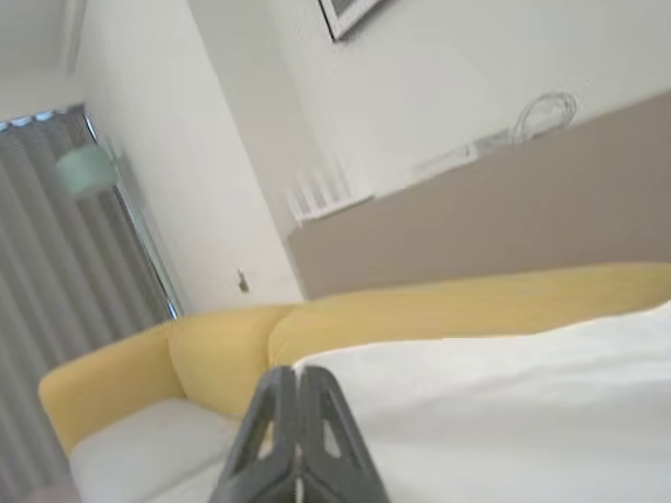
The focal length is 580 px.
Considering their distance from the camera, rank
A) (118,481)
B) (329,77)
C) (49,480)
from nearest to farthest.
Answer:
(118,481), (329,77), (49,480)

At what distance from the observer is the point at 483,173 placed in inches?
45.91

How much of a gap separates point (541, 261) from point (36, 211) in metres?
3.23

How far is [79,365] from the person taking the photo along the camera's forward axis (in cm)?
259.6

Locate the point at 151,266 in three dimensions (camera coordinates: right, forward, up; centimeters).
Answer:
(-121.6, 369.7, -9.6)

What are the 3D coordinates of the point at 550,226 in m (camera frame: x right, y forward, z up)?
(0.389, 1.087, 0.044)

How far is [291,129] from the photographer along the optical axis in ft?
7.12

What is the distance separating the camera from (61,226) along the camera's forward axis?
348.7cm

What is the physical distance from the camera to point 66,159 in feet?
11.31

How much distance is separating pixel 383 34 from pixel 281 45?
559 millimetres

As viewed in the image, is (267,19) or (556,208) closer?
(556,208)

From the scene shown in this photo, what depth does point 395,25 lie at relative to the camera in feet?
5.67

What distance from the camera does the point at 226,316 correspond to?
207.4 centimetres

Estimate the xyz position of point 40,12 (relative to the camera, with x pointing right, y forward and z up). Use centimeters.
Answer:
(-158.9, 303.3, 129.1)

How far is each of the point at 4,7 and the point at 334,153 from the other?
2.03 meters

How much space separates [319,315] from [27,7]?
8.515 feet

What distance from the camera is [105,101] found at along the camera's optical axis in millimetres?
3231

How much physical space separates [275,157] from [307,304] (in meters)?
0.75

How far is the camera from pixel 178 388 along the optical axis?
2682mm

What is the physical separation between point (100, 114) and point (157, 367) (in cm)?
167.0

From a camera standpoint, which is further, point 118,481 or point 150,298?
point 150,298

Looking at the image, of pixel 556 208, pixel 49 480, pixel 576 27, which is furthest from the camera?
pixel 49 480

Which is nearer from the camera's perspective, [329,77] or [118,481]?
[118,481]
